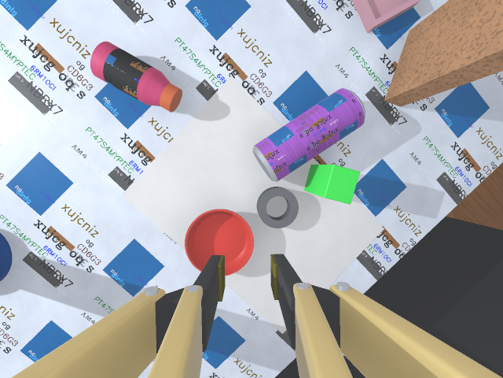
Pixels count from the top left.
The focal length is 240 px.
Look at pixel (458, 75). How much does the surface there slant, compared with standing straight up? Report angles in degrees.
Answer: approximately 0°
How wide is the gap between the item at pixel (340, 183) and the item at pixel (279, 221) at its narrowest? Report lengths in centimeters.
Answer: approximately 1.7 cm
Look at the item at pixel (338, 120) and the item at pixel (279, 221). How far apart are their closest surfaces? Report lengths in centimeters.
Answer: approximately 0.9 cm
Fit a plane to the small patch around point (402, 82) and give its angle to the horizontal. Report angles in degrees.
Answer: approximately 90°
